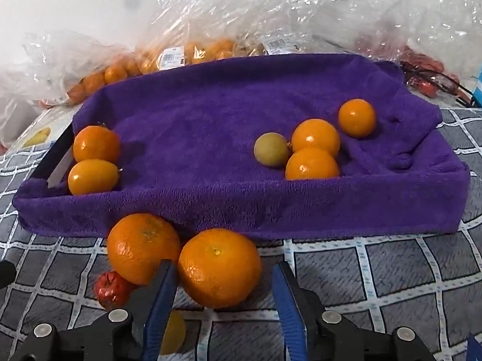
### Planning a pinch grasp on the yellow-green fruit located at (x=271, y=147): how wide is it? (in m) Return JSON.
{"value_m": 0.024}

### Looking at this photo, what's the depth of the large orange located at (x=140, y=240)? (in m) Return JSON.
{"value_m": 0.122}

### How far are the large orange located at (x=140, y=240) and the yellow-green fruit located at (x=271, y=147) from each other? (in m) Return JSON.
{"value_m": 0.102}

